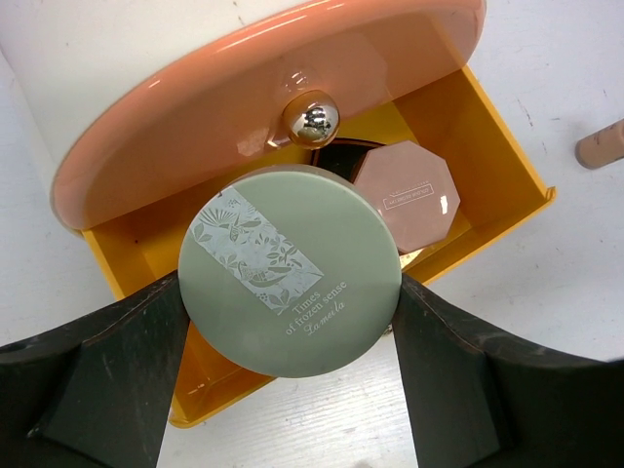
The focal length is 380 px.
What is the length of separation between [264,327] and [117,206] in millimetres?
84

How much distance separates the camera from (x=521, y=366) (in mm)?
59

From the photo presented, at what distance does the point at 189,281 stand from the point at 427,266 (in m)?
0.14

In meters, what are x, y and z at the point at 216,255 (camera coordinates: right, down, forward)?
(-0.029, 0.006, 0.125)

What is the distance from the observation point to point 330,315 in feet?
0.42

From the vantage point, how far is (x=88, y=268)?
32.9cm

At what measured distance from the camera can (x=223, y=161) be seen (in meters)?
0.17

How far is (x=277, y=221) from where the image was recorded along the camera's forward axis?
0.397 ft

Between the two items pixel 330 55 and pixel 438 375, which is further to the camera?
pixel 330 55

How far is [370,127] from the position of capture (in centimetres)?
27.0

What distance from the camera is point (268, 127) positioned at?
15.6 cm

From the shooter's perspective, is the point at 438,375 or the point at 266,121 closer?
the point at 438,375

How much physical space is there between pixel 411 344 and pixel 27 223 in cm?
34.8

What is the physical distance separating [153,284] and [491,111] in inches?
7.59

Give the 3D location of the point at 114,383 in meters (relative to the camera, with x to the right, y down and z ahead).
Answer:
(-0.044, 0.034, 0.089)

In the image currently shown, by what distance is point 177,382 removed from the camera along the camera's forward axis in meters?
0.18

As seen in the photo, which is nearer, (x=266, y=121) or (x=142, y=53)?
(x=142, y=53)
